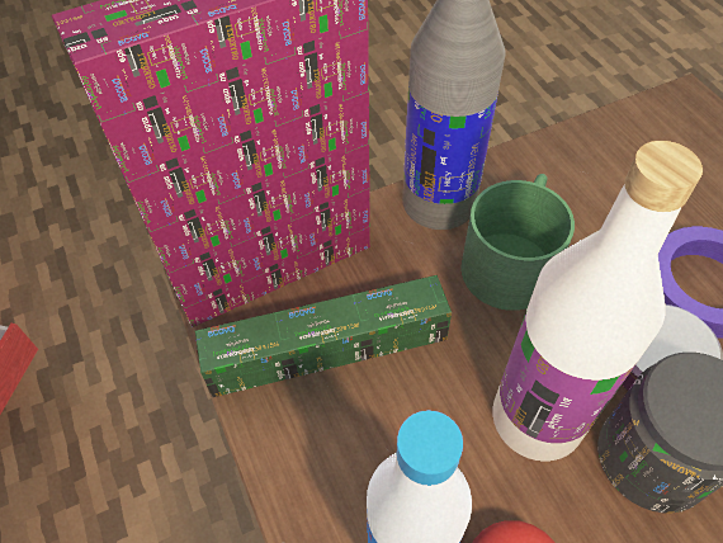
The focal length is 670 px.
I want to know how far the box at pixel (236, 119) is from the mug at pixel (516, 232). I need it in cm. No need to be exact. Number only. 32
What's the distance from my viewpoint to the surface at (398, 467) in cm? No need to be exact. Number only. 32
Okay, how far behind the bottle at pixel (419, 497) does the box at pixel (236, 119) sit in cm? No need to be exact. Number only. 12
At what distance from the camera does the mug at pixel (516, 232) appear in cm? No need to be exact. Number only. 65
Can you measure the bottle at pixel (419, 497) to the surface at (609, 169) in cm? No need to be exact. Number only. 50
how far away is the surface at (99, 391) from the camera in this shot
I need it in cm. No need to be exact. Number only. 152
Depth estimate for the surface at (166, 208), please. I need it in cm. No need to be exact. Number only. 48
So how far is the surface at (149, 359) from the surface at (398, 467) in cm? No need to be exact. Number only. 134
